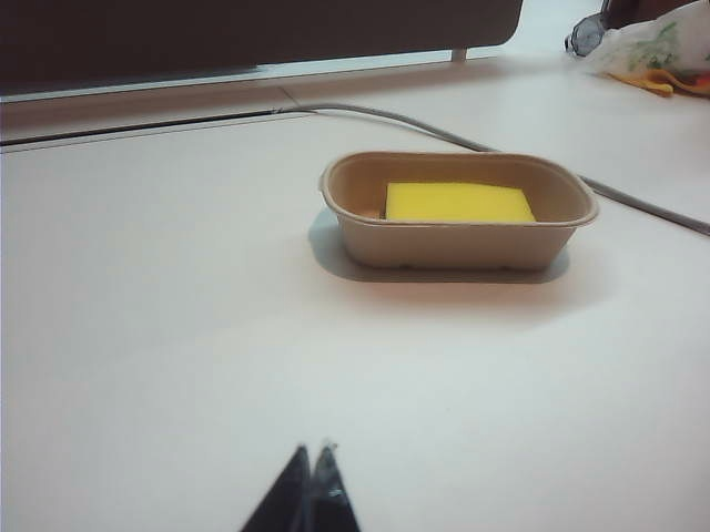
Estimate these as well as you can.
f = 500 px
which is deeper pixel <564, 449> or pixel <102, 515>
Looks like pixel <564, 449>.
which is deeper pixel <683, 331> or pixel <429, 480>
Looks like pixel <683, 331>.
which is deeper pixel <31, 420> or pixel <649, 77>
Looks like pixel <649, 77>.
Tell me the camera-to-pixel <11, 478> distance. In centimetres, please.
Close to 21.8 cm.
